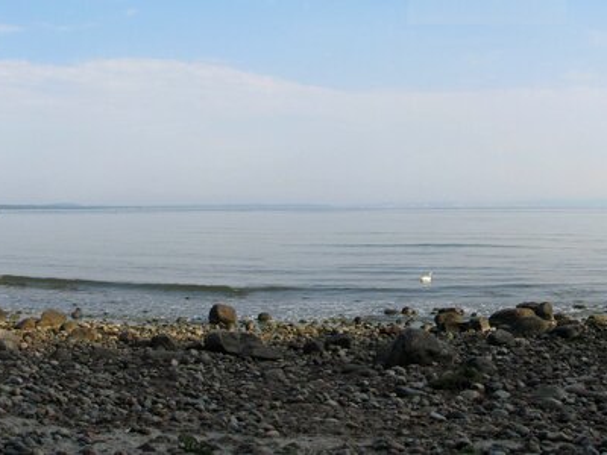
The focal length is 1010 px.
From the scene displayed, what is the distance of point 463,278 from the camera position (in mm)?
36048

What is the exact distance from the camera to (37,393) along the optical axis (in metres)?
12.6

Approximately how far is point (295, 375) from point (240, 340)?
86.1 inches

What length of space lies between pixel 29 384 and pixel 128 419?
252 centimetres

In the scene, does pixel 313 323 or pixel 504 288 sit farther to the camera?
pixel 504 288

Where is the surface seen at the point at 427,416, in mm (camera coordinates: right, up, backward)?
(1404, -2120, -11332)

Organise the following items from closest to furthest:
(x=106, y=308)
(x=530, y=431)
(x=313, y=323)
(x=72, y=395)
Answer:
(x=530, y=431)
(x=72, y=395)
(x=313, y=323)
(x=106, y=308)

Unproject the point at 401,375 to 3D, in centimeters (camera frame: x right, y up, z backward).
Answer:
(137, -204, -1392)

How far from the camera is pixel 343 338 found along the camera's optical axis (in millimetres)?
17647

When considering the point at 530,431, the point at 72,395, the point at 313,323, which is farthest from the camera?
the point at 313,323

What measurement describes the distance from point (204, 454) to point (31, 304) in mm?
20762

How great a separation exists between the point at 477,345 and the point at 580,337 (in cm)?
209

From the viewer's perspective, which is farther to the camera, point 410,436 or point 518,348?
point 518,348

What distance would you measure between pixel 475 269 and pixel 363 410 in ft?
95.7

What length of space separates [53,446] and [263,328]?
38.7 feet

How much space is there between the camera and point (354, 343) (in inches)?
692

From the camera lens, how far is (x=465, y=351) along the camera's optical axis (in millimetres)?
16442

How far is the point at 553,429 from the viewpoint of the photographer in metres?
10.2

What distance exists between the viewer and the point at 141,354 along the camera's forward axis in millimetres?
16196

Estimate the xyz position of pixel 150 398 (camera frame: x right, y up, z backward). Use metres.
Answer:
(-1.83, -2.07, -12.44)

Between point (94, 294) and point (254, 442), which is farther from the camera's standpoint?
point (94, 294)

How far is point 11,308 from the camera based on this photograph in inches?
1095

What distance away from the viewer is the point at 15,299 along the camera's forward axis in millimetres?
30479
